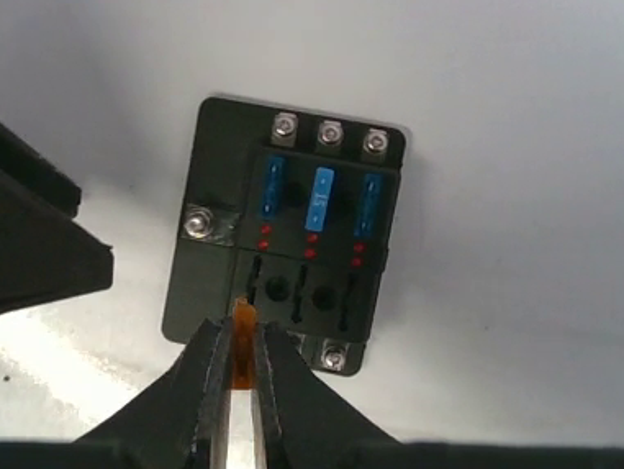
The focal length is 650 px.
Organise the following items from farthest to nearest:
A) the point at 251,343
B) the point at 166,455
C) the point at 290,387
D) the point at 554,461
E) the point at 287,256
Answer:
1. the point at 287,256
2. the point at 251,343
3. the point at 290,387
4. the point at 166,455
5. the point at 554,461

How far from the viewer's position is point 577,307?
22.4 centimetres

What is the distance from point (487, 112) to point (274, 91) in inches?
2.81

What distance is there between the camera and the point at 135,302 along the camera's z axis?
22.6 centimetres

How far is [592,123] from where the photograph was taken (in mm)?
221

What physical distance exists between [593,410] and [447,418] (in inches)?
1.93

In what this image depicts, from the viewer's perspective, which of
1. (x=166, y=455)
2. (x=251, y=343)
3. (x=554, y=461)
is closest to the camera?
(x=554, y=461)

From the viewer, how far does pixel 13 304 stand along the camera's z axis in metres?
0.168

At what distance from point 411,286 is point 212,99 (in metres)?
0.094

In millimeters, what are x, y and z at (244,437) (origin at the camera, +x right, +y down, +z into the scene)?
(-24, 73, 228)

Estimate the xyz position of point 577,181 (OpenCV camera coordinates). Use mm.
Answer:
(87, -17, 222)

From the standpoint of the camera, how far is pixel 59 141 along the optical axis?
0.733 feet

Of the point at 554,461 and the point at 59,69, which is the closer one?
the point at 554,461

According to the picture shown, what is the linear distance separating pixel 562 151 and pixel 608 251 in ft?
0.121

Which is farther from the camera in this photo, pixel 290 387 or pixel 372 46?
pixel 372 46

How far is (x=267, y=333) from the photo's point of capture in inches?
5.04

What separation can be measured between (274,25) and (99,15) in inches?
2.42

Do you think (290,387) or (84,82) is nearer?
(290,387)

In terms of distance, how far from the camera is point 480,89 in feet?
0.724

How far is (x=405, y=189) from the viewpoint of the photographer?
0.223m

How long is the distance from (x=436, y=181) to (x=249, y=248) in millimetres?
68

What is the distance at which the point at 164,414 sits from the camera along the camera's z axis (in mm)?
85

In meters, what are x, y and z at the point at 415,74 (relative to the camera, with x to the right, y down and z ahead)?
(0.034, -0.053, 0.221)
